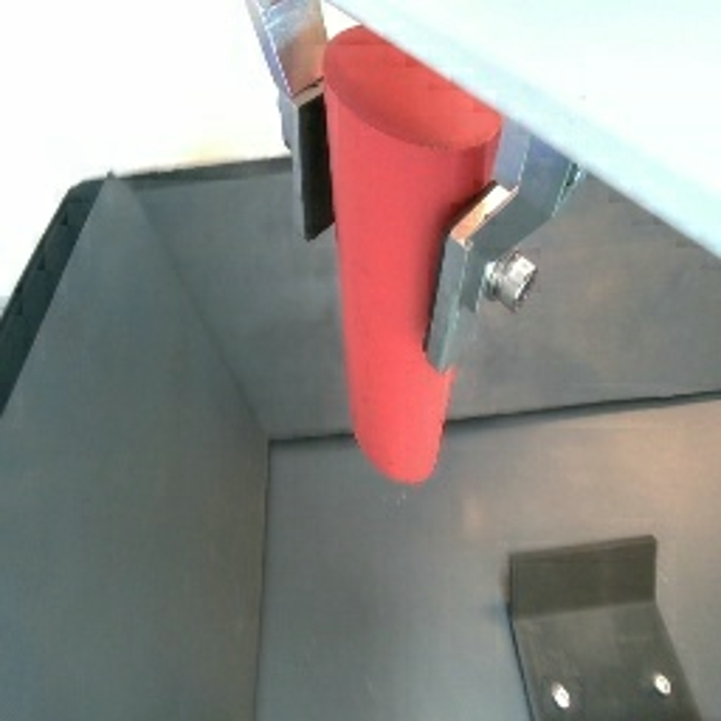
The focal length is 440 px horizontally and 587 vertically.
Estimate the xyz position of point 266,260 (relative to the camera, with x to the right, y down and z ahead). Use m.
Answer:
(-0.085, -0.076, 0.435)

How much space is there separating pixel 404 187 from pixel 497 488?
0.344 m

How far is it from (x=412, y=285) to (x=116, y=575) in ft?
0.851

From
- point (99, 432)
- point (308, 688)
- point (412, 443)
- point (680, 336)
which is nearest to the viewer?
point (412, 443)

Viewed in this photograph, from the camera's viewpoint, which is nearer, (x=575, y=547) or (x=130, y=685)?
(x=130, y=685)

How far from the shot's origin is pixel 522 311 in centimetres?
43.6

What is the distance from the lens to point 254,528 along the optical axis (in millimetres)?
391

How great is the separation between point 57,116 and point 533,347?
1.705ft

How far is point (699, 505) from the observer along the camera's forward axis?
0.400 meters

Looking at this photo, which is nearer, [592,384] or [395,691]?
[395,691]

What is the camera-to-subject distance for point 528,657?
33.9 centimetres

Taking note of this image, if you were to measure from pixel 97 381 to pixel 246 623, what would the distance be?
0.598 feet

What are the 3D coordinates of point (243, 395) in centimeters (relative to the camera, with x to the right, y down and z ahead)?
(-10.8, 2.4, 44.2)

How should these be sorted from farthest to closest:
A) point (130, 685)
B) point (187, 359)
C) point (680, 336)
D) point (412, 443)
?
point (680, 336) > point (187, 359) > point (130, 685) > point (412, 443)

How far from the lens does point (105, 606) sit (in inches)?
10.97

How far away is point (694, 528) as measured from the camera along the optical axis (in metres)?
0.390

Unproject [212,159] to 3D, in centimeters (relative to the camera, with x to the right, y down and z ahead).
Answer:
(-14.8, -16.3, 46.6)

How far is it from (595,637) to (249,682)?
0.271 m

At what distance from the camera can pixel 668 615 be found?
355mm

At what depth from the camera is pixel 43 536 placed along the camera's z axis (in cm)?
26.7

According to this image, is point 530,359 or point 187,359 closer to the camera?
point 187,359

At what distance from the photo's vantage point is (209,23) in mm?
421

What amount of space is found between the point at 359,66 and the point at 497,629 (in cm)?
34.3
